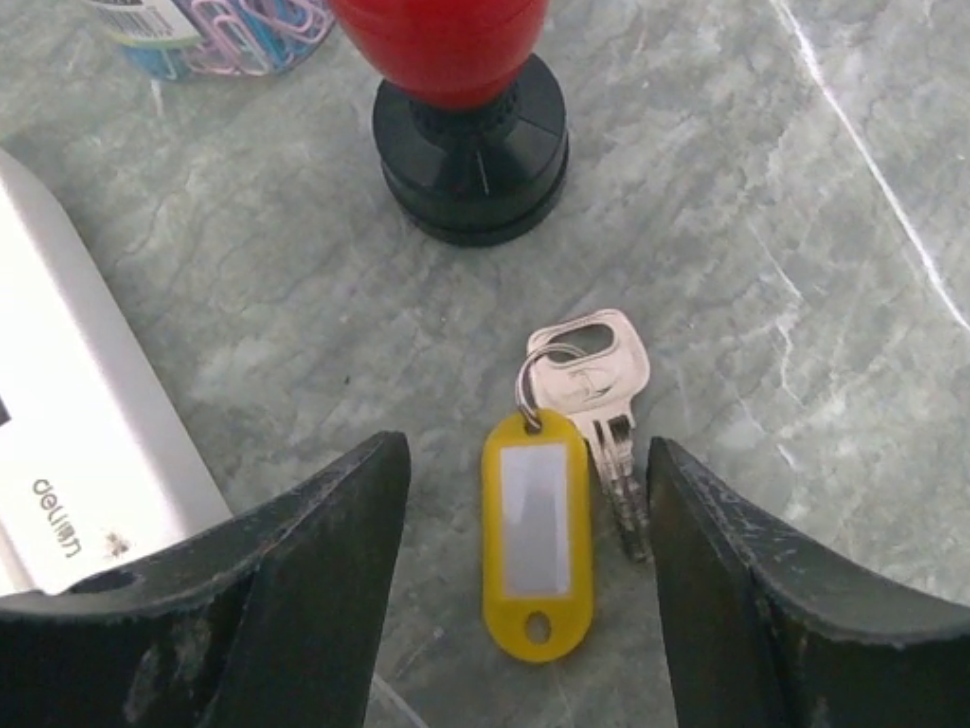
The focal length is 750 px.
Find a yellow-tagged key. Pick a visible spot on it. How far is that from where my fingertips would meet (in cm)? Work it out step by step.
Where the fingertips would meet: pixel (563, 457), depth ≈ 14.9 cm
Yellow-tagged key: pixel (535, 473), depth ≈ 15.0 cm
Ahead = object depth - fingertip depth = 15.0 - 14.9 = 0.1 cm
Right of the fingertips ≈ -0.6 cm
Down from the fingertips ≈ 0.3 cm
Total distance = √(ahead² + right² + down²) = √(0.1² + (-0.6)² + 0.3²) = 0.7 cm
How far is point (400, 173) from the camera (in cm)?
14.8
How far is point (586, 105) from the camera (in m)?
0.17
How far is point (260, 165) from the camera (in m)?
0.17
